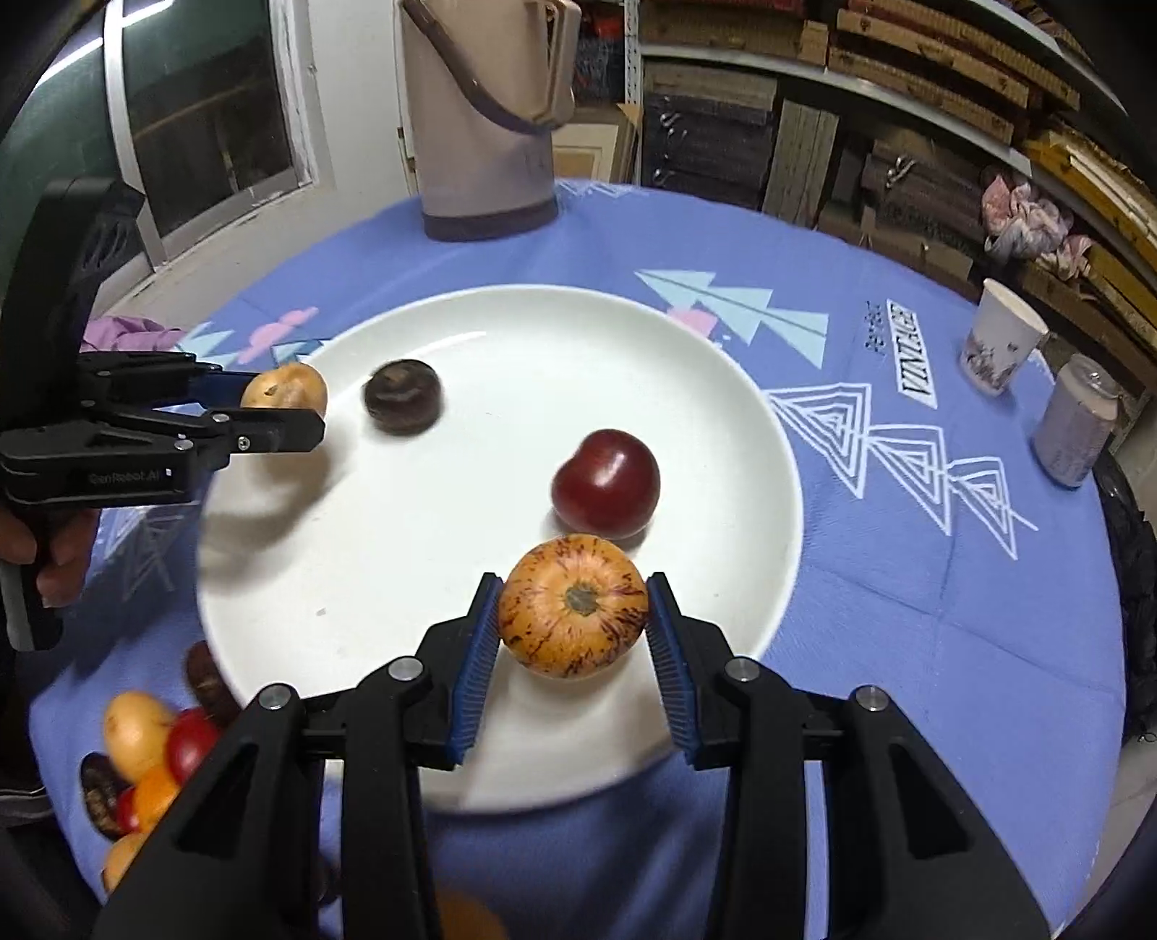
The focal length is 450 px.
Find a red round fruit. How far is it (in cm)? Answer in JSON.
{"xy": [604, 491], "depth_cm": 14.8}
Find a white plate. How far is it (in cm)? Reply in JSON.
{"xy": [331, 553], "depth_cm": 17.0}
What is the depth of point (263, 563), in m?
0.16
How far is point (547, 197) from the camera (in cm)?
41.6
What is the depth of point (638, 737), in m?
0.11
